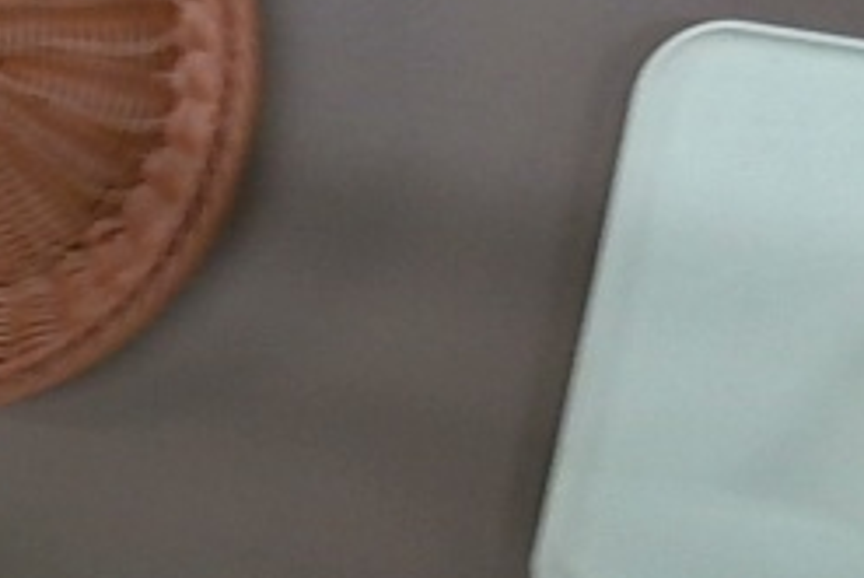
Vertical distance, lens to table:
0.551 m
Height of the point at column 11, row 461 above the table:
0.000 m
